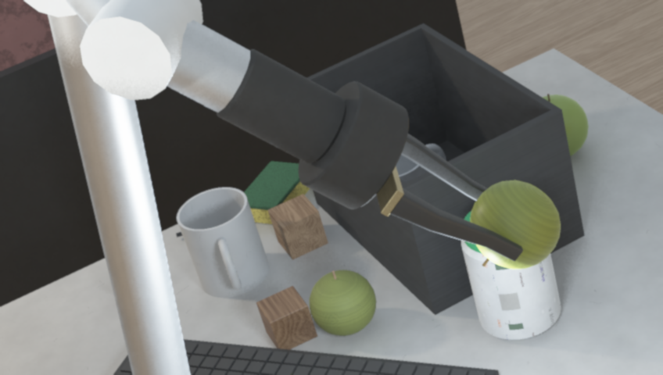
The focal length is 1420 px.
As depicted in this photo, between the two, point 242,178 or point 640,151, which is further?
point 242,178

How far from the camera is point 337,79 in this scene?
1722 mm

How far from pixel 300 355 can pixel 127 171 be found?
49.3cm

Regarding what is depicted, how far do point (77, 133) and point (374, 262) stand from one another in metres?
0.644

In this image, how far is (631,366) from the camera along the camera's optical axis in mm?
1411

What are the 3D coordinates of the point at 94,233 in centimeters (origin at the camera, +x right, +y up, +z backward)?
(-35.8, -7.0, -214.8)

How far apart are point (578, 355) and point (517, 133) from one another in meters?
0.242

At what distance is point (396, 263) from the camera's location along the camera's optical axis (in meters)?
1.596

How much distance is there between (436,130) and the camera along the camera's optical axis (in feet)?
5.975

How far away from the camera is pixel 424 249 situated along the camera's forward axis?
1.507m

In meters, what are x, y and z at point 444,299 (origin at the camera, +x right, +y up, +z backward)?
(0.123, -0.123, -1.549)

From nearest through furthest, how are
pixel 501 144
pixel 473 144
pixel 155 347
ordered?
1. pixel 155 347
2. pixel 501 144
3. pixel 473 144

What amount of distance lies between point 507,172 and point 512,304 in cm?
15.0

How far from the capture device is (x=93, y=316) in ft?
5.599

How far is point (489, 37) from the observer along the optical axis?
3414 mm

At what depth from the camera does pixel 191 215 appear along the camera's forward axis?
1.686 meters

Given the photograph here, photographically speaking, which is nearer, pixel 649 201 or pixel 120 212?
pixel 120 212
